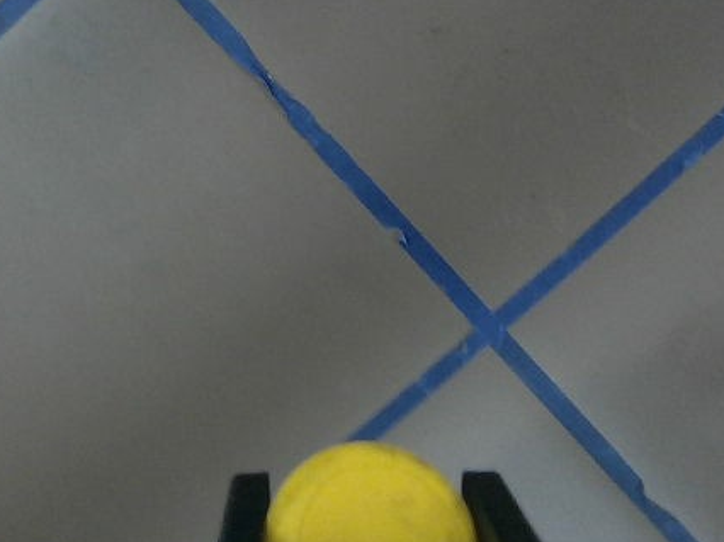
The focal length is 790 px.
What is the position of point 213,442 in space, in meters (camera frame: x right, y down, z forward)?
(-0.067, 0.077, 0.355)

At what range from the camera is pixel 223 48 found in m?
0.325

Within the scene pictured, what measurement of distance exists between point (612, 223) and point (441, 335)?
3.53 inches

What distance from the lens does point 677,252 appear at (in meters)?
0.359

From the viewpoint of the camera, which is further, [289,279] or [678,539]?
[678,539]

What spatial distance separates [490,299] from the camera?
13.97 inches

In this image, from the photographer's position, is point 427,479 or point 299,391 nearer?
point 427,479

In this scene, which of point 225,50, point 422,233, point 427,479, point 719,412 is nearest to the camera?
point 427,479

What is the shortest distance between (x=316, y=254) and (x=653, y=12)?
176 millimetres

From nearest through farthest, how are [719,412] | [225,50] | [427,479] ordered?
[427,479] → [225,50] → [719,412]

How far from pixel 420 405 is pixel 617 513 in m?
0.107

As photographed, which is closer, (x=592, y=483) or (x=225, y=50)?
(x=225, y=50)

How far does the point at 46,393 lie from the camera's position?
34.3 centimetres

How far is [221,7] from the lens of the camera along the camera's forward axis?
0.322 m

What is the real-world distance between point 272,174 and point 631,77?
0.159 metres

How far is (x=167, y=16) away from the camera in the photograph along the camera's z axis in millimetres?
320

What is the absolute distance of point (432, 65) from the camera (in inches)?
13.16

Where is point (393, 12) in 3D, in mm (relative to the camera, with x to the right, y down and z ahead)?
(13, -108, 329)

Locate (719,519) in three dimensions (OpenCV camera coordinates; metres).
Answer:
(0.166, 0.115, 0.384)

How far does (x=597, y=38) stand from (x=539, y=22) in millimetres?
26

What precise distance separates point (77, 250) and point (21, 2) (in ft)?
0.347

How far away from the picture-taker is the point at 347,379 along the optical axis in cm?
35.5

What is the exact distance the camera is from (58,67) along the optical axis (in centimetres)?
31.9
